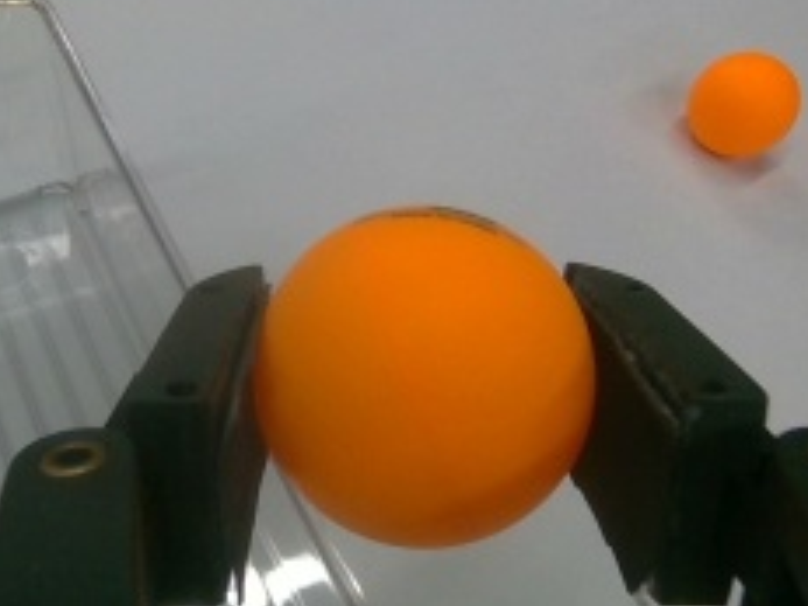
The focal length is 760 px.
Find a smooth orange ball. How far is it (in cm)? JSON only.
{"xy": [743, 96], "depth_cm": 28.3}
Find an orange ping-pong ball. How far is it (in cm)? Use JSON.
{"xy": [424, 376], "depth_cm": 6.6}
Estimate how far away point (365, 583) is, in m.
0.20
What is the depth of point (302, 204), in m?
0.27
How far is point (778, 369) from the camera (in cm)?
25.2
